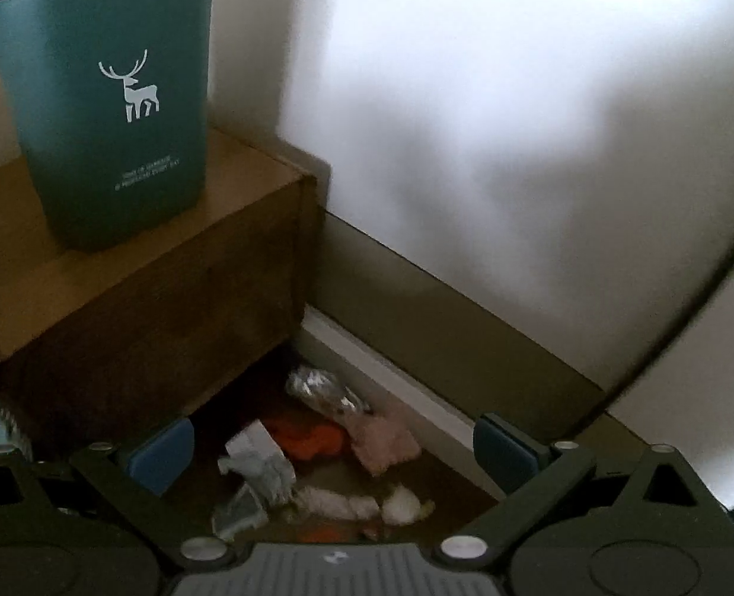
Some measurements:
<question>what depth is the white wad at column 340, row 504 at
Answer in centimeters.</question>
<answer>73.5</answer>
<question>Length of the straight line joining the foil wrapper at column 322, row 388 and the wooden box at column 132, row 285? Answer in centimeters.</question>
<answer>49.3</answer>
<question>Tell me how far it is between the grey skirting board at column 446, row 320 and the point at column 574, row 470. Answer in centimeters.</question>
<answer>62.1</answer>
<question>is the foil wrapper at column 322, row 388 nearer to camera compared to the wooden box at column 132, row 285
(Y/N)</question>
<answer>N.</answer>
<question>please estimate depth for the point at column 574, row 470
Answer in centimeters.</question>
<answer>8.3</answer>
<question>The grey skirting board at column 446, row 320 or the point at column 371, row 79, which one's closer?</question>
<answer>point at column 371, row 79</answer>
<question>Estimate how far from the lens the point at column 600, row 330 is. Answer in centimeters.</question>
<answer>53.0</answer>
